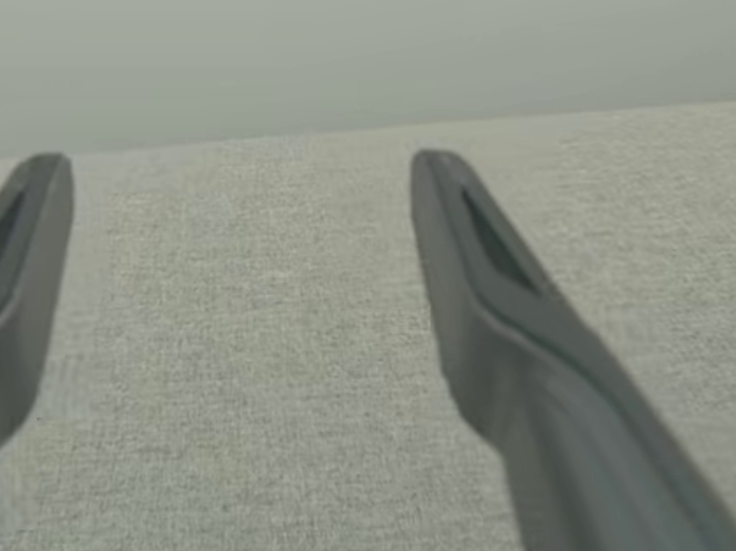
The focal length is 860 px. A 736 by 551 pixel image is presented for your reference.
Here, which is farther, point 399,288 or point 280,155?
point 280,155

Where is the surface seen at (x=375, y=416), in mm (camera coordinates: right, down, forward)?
(1, 42, 277)

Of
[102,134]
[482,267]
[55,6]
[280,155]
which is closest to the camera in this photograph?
[482,267]

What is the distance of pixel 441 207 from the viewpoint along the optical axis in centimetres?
9.9

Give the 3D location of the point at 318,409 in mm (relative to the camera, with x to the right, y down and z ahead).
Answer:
(-16, 41, 279)

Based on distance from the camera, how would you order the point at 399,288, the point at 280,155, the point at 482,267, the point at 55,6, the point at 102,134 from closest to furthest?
the point at 482,267, the point at 399,288, the point at 280,155, the point at 55,6, the point at 102,134

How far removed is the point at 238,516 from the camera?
0.820 ft

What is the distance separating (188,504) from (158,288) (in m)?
0.097

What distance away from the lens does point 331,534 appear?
0.247 m

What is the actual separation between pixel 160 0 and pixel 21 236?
561 mm

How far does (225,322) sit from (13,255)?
0.745 feet

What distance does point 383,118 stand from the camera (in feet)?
2.233

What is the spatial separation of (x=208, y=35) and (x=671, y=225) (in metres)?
0.384

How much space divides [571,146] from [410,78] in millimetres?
261

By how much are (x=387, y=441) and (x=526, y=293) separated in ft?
0.621

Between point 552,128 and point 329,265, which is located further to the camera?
point 552,128

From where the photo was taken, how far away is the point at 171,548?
0.242 metres

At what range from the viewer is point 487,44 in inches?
25.44

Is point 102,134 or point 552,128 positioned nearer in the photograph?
point 552,128

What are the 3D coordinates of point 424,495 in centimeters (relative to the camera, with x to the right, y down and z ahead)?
(1.4, 6.0, 25.7)

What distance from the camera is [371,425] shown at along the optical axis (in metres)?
0.275

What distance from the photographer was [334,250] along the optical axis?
1.125 ft

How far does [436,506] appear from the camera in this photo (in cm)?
25.5
